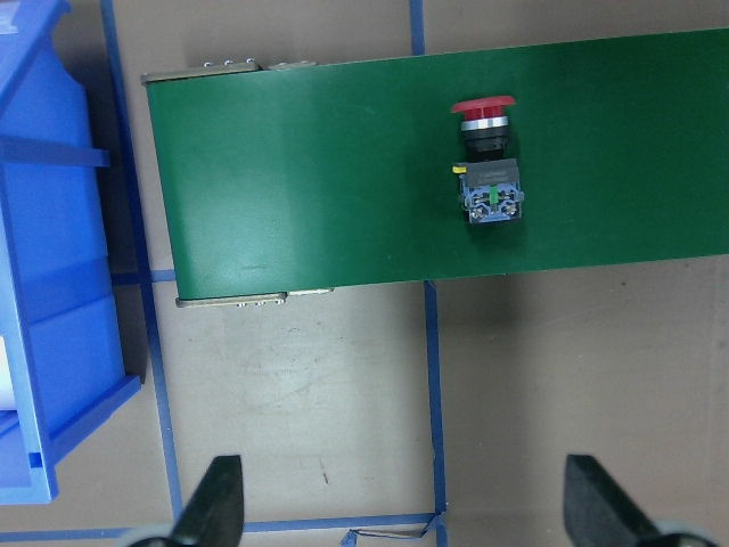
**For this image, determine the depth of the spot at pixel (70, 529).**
Around 48.9 cm

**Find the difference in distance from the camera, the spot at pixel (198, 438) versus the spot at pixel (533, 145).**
Around 11.6 cm

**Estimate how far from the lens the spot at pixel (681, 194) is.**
Around 36.0 cm

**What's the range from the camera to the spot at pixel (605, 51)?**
Around 34.5 cm

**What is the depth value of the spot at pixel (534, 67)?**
Around 34.7 cm

